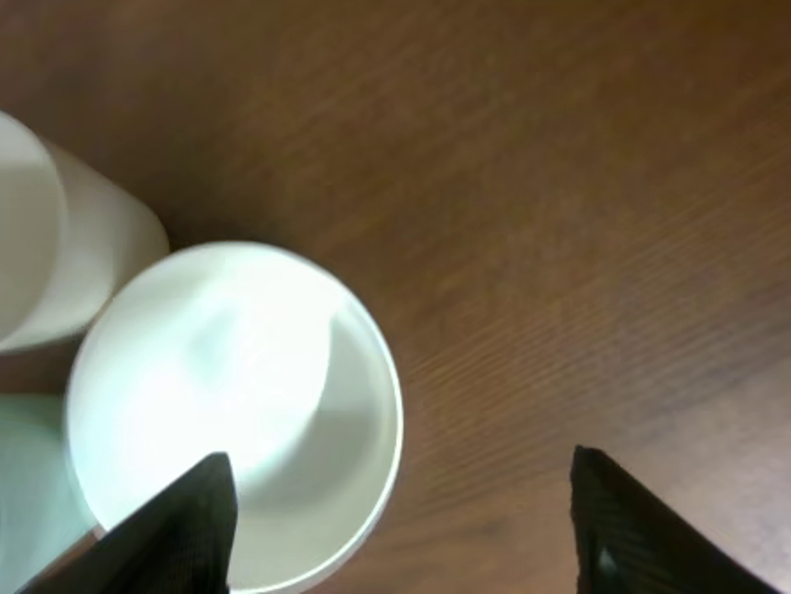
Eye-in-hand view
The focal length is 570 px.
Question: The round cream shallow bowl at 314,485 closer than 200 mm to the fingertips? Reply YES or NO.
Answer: YES

